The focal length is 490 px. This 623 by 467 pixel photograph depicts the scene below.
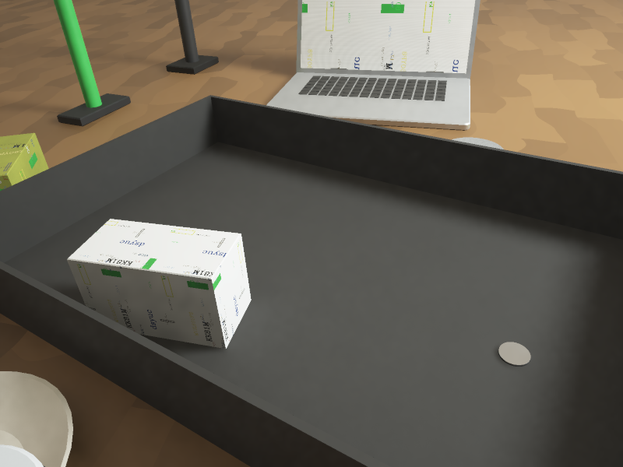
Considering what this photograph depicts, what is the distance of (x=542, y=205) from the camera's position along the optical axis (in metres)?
0.537

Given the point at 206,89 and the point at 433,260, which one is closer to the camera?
the point at 433,260

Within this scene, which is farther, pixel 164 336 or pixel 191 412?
pixel 164 336

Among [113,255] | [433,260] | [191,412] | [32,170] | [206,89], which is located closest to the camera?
[191,412]

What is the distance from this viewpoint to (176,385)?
323 mm

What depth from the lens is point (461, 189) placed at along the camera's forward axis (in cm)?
58.0

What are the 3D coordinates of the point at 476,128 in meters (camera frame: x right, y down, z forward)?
(0.261, -0.167, 0.772)

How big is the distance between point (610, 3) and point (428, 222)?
144.0 cm

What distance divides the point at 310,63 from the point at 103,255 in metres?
0.733

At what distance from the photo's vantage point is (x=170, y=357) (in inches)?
12.18

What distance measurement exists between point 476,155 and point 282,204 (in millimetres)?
233

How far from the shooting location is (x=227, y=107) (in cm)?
71.4

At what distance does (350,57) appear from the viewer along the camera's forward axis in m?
0.982

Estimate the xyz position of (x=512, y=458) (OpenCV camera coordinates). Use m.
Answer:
(0.132, 0.147, 0.320)

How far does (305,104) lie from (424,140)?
0.339 m

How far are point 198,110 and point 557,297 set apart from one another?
20.69 inches

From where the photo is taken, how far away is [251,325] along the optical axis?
430 mm

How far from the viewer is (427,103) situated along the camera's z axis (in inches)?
32.90

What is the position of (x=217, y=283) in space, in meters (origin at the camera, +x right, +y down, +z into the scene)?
(-0.072, 0.039, 0.377)

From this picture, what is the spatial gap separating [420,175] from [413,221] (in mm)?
75

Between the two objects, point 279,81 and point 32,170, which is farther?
point 279,81

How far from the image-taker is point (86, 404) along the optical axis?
373 mm

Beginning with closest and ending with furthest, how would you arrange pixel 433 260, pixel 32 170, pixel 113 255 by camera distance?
1. pixel 113 255
2. pixel 433 260
3. pixel 32 170
